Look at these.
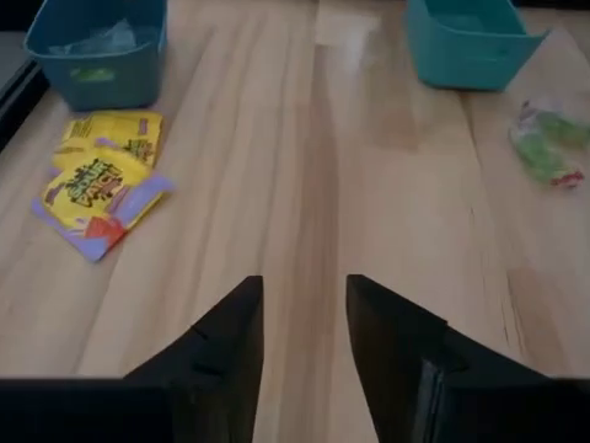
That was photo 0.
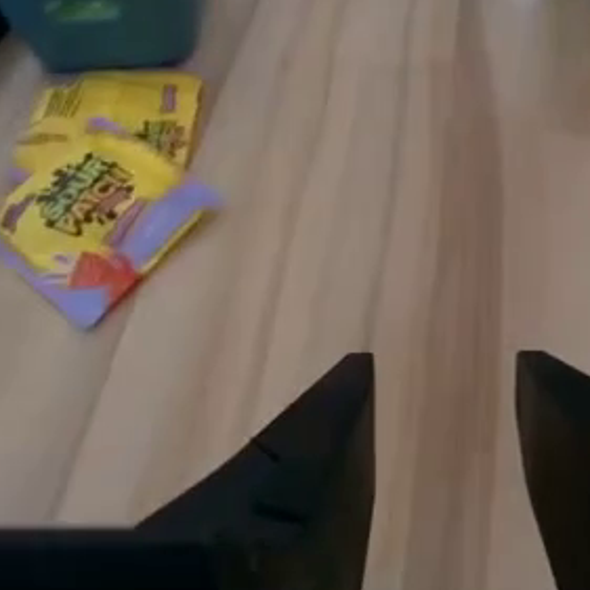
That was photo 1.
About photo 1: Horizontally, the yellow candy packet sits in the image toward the left.
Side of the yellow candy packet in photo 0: left.
